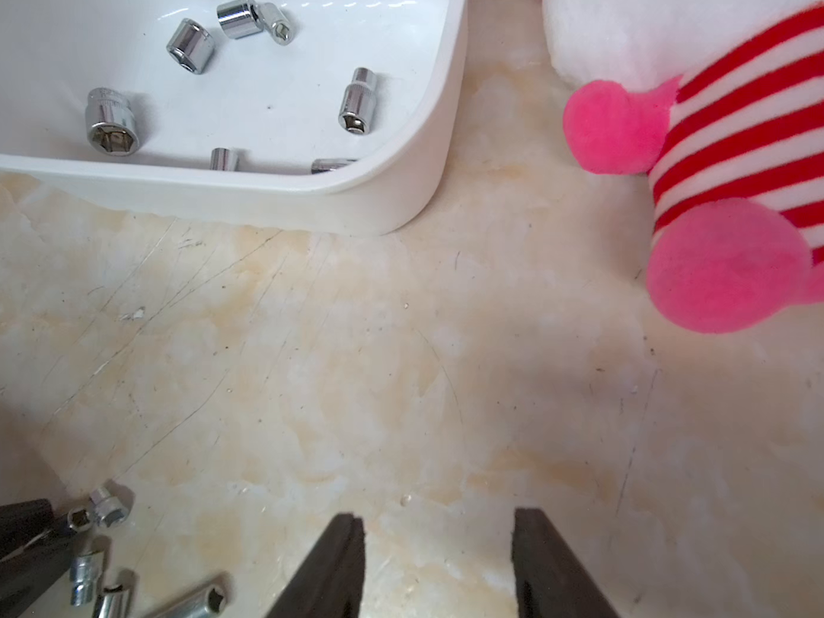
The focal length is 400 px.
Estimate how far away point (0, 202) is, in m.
0.26
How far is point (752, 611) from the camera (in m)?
0.14
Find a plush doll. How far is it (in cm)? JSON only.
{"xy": [751, 91], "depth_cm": 12.4}
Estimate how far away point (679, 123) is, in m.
0.14
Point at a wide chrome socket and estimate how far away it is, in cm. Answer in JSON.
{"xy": [189, 44], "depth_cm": 24.2}
